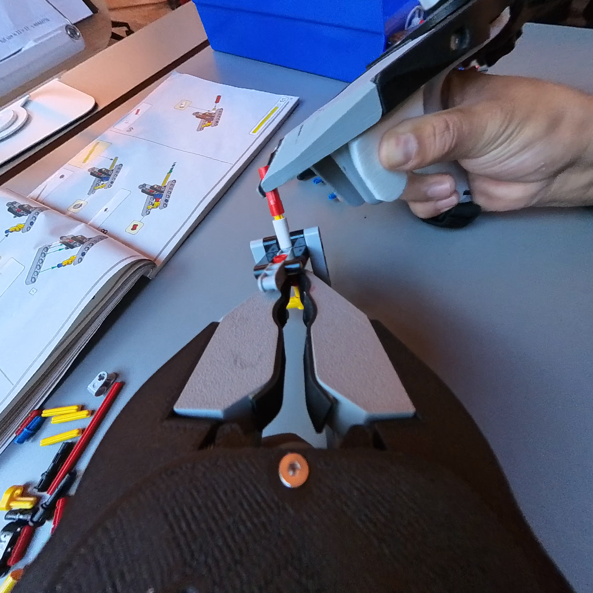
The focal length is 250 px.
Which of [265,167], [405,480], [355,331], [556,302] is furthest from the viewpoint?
[556,302]

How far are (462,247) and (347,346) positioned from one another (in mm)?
165

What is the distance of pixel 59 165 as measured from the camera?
0.940ft

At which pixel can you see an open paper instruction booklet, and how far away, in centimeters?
(128,179), 25.7 centimeters

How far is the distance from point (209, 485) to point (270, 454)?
0.49 inches

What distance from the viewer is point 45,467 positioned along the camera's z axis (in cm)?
15.0

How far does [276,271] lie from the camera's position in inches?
4.44

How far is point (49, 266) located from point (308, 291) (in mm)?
210

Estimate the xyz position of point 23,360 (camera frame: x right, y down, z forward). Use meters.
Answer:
(-0.179, 0.042, 0.163)

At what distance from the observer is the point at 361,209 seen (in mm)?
219

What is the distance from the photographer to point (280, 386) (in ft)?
0.254

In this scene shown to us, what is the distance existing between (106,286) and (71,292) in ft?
0.079

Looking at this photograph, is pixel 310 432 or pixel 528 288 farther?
pixel 528 288

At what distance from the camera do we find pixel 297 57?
1.052 feet

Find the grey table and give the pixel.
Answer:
(449, 304)

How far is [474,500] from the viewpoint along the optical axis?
48 mm

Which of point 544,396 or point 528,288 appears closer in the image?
point 544,396

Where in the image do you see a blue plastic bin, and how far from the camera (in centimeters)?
(288, 35), 30.5 centimeters

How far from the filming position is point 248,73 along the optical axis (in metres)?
0.346

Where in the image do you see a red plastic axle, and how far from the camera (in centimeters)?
[272,198], 12.9 centimeters

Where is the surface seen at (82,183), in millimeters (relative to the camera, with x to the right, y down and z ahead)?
(-223, -118, 260)
